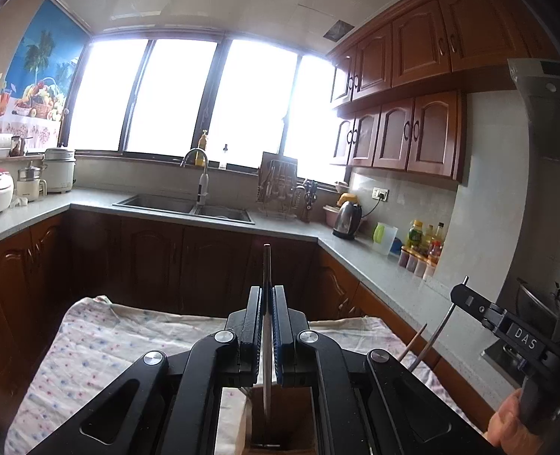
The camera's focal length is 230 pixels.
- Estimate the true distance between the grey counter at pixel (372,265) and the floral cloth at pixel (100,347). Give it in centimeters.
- 100.5 centimeters.
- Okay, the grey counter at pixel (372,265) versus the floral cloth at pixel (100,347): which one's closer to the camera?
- The floral cloth.
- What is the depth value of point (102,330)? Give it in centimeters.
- 32.0 centimeters.
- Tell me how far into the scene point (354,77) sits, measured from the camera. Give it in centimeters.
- 128.9 centimeters.
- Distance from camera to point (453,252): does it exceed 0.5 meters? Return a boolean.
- True
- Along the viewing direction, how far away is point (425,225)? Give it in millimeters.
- 1143 millimeters.
